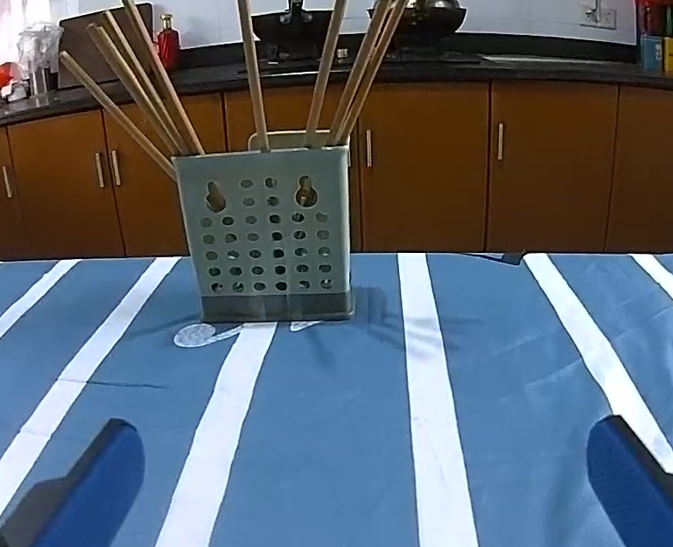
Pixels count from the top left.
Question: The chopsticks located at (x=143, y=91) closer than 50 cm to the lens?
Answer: Yep.

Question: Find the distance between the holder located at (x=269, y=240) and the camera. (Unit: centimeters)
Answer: About 41.5 cm.

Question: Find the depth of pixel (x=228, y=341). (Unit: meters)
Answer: About 0.417 m.

